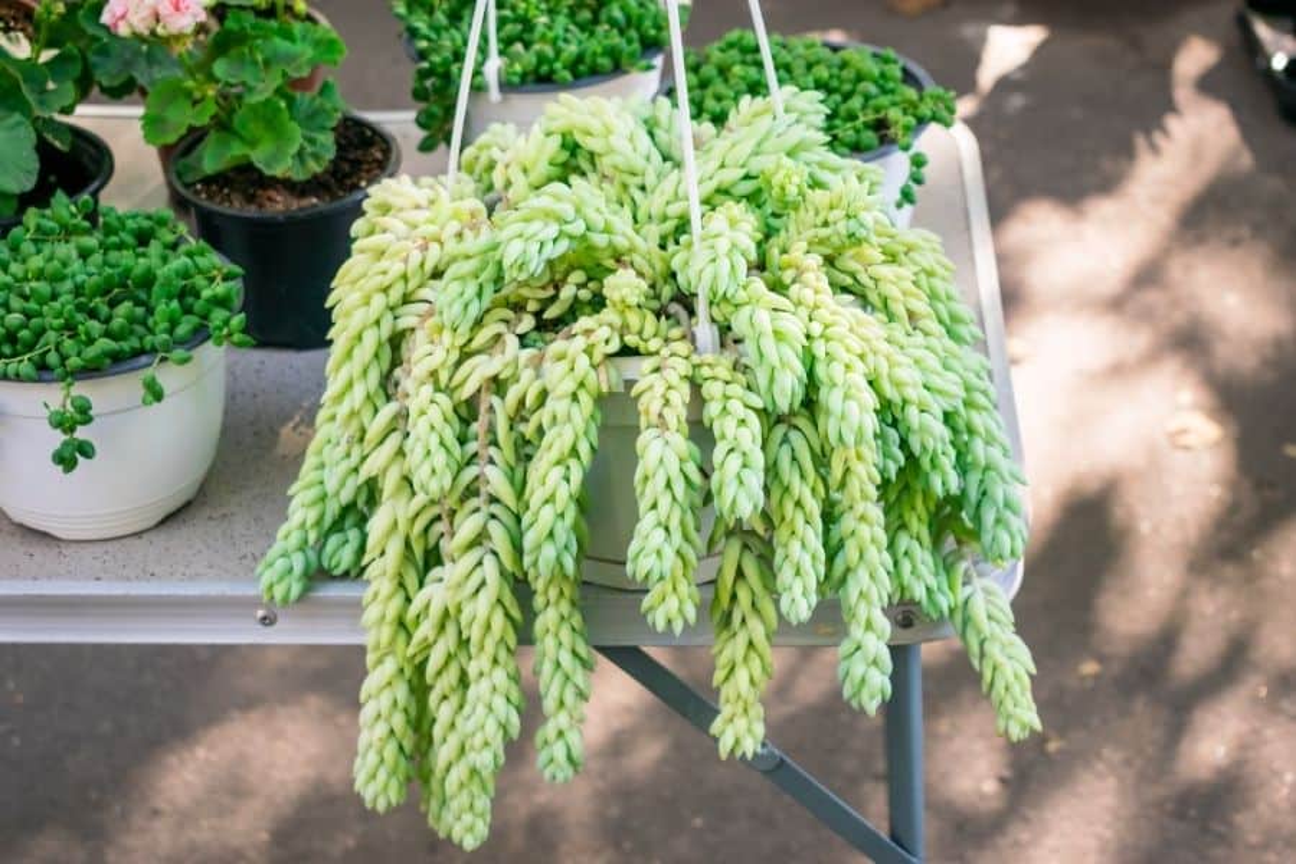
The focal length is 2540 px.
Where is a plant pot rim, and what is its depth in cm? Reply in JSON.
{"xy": [545, 84], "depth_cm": 172.7}
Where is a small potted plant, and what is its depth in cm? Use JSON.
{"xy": [850, 91], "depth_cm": 171.8}
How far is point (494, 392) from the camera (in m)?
1.39
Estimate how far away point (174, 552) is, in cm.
152.4
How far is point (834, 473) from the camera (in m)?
1.36
